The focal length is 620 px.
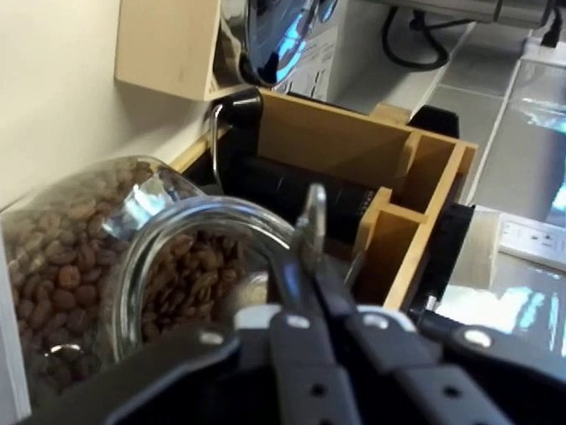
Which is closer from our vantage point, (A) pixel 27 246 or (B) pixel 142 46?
(A) pixel 27 246

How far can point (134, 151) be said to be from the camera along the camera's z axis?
40.5cm

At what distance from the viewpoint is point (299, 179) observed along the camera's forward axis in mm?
540

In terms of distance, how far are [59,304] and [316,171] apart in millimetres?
364

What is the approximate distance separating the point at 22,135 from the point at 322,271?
0.673 ft

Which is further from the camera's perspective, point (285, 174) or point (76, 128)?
point (285, 174)

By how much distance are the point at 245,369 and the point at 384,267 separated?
1.096ft

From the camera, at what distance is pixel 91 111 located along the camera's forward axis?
1.138 ft

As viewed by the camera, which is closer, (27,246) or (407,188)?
(27,246)

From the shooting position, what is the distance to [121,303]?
0.680 feet

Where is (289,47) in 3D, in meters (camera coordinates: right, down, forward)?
(0.003, -0.110, 0.422)

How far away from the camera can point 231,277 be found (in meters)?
0.300

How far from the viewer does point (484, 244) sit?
507 mm

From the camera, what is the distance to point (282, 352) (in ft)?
0.373

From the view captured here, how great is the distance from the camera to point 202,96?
1.118 ft

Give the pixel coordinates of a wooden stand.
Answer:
(326,123)

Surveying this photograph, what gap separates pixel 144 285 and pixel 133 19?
0.615ft

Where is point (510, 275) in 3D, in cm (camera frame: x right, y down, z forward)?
(88.5, 25.3, 261.1)
